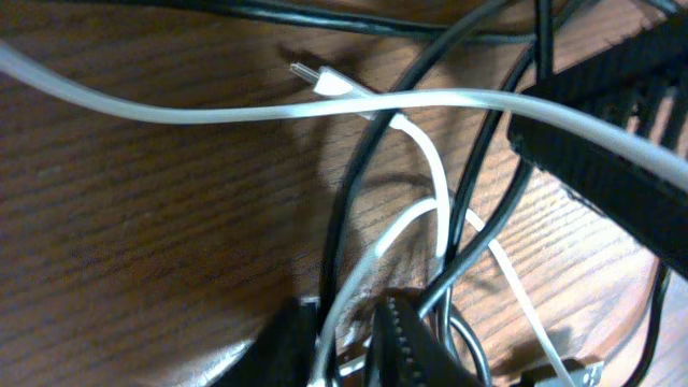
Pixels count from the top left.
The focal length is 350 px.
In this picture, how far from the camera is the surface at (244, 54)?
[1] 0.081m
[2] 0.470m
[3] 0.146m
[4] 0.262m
[1]
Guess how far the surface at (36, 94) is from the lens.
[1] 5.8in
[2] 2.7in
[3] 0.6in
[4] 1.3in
[2]
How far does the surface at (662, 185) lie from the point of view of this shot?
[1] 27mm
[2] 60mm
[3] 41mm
[2]
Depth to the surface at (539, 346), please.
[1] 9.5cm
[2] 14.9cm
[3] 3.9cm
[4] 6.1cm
[2]
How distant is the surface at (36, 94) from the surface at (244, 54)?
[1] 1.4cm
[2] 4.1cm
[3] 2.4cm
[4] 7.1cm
[2]
